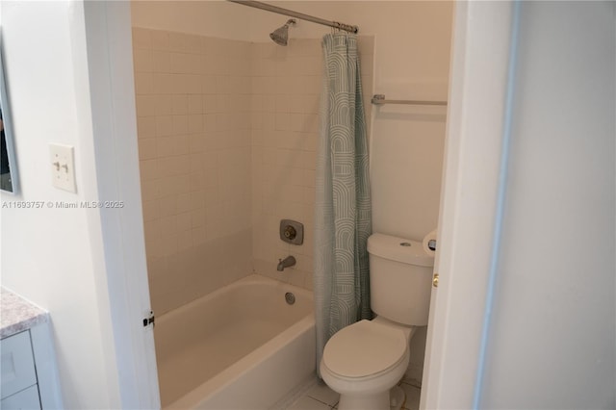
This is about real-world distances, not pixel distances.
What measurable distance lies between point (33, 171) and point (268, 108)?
152cm

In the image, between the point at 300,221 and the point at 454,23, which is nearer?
the point at 454,23

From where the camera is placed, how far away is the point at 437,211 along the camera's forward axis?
2.14 meters

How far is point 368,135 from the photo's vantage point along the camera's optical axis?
7.46 ft

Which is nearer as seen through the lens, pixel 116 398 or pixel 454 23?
pixel 454 23

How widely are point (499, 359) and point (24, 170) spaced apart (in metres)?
1.32

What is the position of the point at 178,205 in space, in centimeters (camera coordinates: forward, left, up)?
(239, 68, 0)

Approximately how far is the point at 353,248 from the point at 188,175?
3.12ft

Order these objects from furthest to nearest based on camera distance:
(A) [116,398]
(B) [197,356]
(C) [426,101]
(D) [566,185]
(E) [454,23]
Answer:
(B) [197,356], (C) [426,101], (A) [116,398], (E) [454,23], (D) [566,185]

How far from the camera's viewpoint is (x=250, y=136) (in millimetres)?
2729

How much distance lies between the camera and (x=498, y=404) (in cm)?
68

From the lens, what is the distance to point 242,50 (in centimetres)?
256

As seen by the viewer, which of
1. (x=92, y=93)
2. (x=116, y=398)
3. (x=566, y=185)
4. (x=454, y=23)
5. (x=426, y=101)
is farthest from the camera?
(x=426, y=101)

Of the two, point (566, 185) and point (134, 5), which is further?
point (134, 5)

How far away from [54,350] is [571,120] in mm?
1524

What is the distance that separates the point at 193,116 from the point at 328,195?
82 cm

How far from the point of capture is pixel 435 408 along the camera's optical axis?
0.76 m

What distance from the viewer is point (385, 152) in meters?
2.25

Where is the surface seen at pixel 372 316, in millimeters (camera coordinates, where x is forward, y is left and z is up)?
(2432, -343, -596)

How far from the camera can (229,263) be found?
276 cm

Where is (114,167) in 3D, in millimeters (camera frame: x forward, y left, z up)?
(1106, 473, 90)

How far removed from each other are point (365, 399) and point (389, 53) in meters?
1.57

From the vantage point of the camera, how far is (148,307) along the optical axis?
127cm
